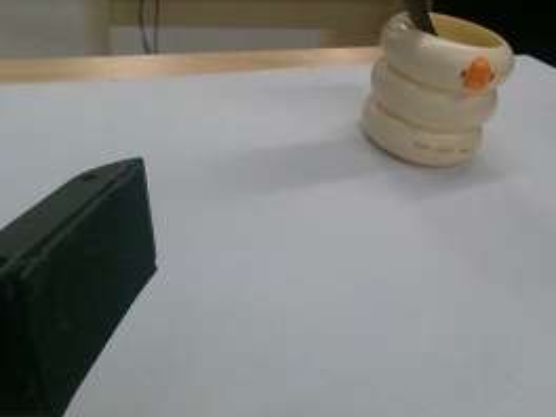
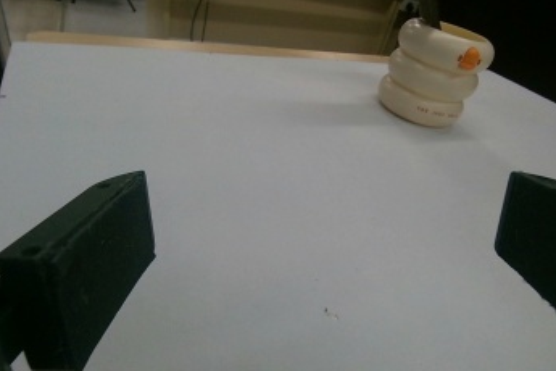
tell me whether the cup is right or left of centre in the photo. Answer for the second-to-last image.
right
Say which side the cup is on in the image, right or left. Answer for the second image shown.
right
